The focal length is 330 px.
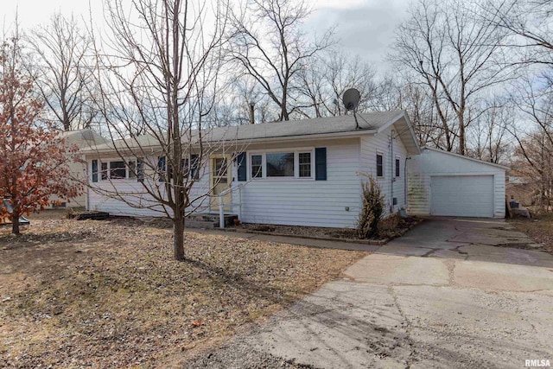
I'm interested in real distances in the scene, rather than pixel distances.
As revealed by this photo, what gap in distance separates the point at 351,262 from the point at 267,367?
3.81 m

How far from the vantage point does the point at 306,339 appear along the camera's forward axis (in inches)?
123

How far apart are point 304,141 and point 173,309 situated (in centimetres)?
683

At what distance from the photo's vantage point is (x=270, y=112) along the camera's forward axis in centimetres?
2853

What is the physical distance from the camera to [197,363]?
8.98ft

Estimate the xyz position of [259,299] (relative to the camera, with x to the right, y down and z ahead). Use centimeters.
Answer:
(-21, 144, 419)

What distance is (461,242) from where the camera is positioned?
27.0ft

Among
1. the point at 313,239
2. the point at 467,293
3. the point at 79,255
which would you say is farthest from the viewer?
the point at 313,239

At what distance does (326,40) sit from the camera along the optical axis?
24328mm

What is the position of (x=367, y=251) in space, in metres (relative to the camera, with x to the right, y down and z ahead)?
(1.93, 1.43, 7.10)

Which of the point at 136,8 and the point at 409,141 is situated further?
the point at 409,141

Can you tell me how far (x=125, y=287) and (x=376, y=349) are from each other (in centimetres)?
335

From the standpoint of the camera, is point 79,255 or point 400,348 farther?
point 79,255

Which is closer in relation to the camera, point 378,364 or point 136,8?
point 378,364

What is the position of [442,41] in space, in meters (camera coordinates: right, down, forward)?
(11.11, -9.58, 22.36)

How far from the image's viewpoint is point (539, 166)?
19844mm

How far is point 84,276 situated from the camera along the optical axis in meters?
5.02

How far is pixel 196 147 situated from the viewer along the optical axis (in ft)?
33.7

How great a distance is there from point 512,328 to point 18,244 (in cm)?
947

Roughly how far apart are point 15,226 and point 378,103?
77.6 feet

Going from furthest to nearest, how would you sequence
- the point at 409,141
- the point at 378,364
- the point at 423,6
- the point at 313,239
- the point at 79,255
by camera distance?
the point at 423,6 > the point at 409,141 > the point at 313,239 > the point at 79,255 > the point at 378,364

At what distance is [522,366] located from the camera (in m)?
2.63

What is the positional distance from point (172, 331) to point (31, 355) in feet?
3.81
